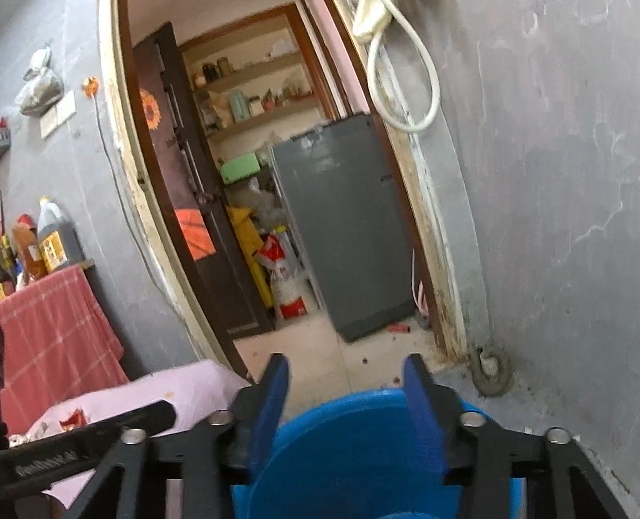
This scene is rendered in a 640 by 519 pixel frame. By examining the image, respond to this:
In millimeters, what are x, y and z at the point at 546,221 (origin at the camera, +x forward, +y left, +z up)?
(448, -420, 80)

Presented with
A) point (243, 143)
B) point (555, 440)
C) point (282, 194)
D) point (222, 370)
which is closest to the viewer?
point (555, 440)

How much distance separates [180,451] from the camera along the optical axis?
0.208 ft

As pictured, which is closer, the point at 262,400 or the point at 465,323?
the point at 262,400

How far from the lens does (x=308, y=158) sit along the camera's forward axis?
1055mm

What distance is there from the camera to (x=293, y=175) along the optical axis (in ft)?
3.477

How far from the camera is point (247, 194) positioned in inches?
67.32

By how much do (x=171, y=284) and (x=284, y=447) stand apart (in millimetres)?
608

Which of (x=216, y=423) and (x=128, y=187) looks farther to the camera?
(x=128, y=187)

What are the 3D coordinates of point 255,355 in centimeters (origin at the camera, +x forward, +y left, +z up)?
(142.8, 32.4, -47.3)

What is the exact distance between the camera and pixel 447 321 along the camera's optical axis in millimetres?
848

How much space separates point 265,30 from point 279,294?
189.7 cm

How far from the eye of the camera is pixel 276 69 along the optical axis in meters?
1.828

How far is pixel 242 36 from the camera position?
1.700 metres

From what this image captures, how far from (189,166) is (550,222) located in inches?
61.51

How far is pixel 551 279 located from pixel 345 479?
0.528 meters

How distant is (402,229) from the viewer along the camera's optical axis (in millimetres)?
1141

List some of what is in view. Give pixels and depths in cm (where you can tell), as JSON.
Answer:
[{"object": "red checked cloth", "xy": [55, 338]}, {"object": "grey refrigerator", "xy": [344, 230], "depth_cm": 112.0}, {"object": "white hose", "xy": [409, 68], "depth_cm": 65.3}, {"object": "red-and-white sack", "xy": [285, 280], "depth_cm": 167.4}]
